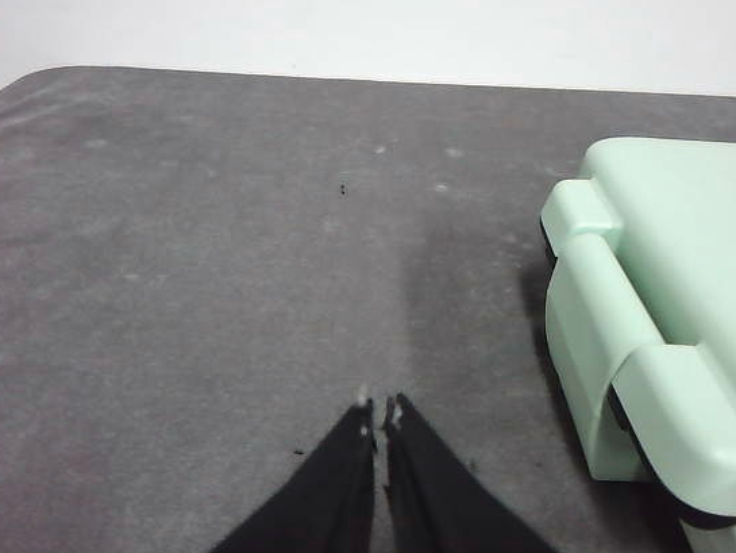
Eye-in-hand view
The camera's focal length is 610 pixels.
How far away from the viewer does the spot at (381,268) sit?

Approx. 370 millimetres

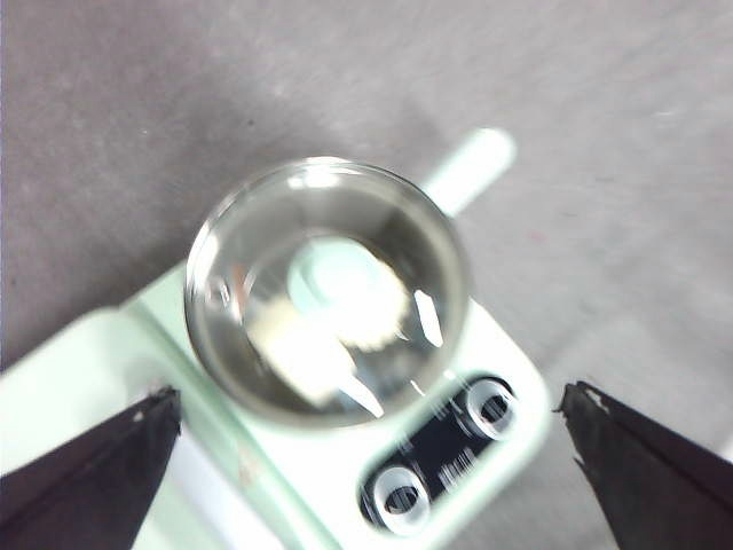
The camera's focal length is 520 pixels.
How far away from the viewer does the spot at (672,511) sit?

Approx. 84 millimetres

